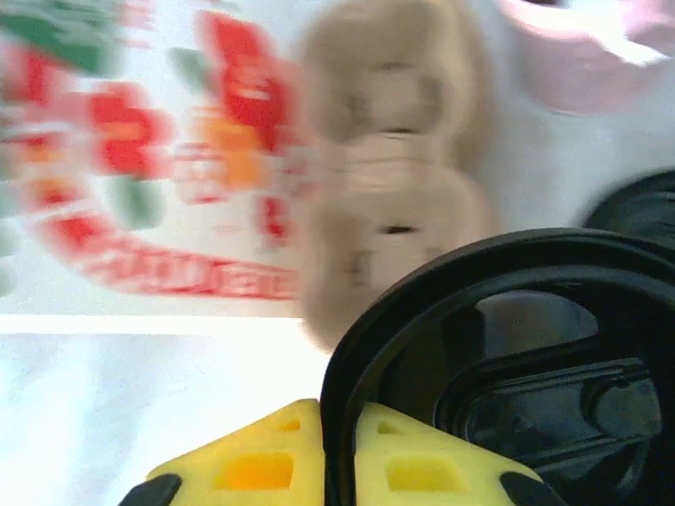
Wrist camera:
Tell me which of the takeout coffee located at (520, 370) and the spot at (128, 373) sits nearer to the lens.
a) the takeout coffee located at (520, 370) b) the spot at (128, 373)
a) the takeout coffee located at (520, 370)
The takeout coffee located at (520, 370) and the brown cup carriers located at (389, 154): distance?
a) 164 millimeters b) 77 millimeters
a) 164 millimeters
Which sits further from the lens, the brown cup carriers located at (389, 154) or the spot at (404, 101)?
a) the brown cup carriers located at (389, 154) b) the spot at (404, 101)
b) the spot at (404, 101)
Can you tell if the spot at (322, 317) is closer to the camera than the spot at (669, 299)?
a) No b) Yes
a) No
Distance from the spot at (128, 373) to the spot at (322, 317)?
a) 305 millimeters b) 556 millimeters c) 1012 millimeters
a) 305 millimeters
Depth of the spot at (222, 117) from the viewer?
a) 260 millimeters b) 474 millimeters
a) 260 millimeters
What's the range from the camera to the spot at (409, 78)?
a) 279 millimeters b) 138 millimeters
a) 279 millimeters
